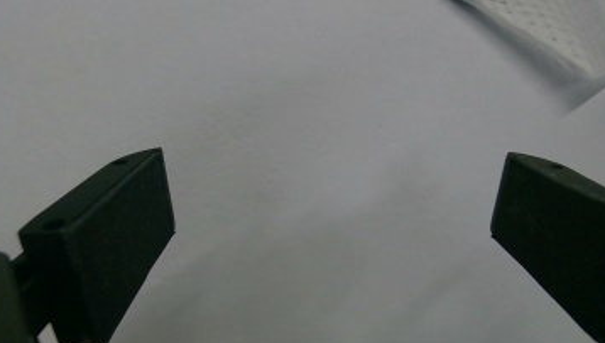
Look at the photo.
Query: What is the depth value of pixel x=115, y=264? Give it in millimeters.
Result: About 73 mm from the camera.
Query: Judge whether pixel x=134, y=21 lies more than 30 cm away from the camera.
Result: No
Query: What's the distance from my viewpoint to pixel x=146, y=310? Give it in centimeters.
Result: Depth: 11.7 cm.
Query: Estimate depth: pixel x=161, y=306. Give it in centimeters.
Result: It's 11.7 cm away.
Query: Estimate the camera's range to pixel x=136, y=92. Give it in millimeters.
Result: Maybe 158 mm.
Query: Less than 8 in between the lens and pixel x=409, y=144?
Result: Yes
